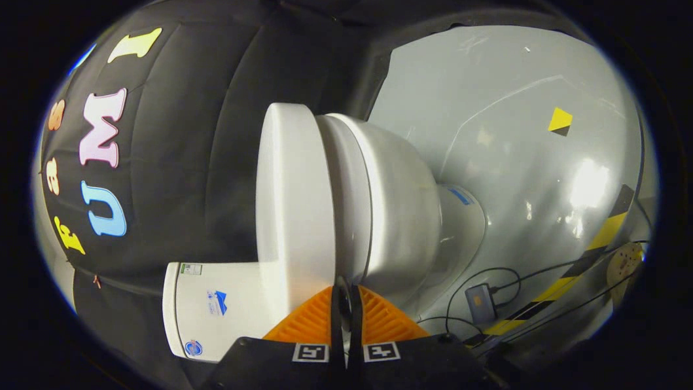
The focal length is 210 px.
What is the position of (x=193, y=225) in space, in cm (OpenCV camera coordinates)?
(-67.5, 15.1, 76.4)

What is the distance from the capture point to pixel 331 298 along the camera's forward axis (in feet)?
0.379

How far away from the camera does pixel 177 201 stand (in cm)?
67.7

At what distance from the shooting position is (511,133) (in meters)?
0.319

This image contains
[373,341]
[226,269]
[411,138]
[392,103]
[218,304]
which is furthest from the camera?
[392,103]

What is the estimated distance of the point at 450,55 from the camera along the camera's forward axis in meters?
0.446

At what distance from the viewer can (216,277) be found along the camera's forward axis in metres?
0.438

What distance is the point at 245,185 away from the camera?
2.639 ft

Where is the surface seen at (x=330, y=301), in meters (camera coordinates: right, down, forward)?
(-0.010, 0.072, 0.112)

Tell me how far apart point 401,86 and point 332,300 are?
75.5 centimetres

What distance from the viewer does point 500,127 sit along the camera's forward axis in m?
0.341

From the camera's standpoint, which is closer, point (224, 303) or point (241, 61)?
point (224, 303)

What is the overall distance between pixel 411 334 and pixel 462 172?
0.421 meters

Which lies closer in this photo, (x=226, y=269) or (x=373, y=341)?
(x=373, y=341)

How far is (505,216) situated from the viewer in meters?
0.315

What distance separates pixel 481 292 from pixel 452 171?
29.8 cm

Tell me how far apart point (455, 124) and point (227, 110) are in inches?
28.11

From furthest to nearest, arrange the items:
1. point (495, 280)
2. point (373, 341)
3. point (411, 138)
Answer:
point (411, 138) > point (495, 280) > point (373, 341)

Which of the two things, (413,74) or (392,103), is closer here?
(413,74)

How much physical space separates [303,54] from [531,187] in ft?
2.736

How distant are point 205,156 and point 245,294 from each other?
22.46 inches

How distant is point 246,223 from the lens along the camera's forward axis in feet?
2.936

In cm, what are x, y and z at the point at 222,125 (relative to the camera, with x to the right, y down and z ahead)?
(-44.2, -28.5, 63.5)
